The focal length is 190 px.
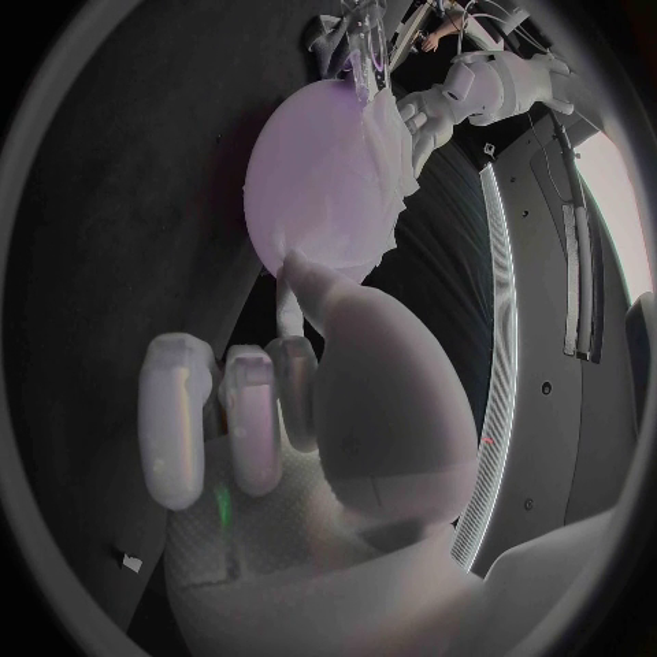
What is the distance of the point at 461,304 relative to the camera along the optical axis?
93.4 cm

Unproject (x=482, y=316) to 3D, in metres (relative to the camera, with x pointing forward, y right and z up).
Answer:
(0.998, 1.113, 0.059)

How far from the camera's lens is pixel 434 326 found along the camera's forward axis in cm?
85.4

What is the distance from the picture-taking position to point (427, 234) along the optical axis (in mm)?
896

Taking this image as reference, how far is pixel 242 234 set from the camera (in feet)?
0.743

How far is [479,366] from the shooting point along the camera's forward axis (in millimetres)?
954

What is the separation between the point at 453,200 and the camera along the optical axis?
1020mm

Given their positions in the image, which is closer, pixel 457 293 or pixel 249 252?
pixel 249 252

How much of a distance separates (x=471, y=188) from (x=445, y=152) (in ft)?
1.141

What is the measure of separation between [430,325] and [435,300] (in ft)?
0.404

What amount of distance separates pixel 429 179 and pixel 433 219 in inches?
10.72

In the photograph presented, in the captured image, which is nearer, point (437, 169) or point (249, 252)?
point (249, 252)

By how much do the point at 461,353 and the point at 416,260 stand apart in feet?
1.725

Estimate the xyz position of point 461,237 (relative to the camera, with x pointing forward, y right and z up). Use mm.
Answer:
(998, 959, 495)

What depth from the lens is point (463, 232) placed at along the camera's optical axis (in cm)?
101.1

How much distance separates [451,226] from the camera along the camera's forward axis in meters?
0.972

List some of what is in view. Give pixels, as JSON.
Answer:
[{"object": "balloon", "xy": [307, 170]}]
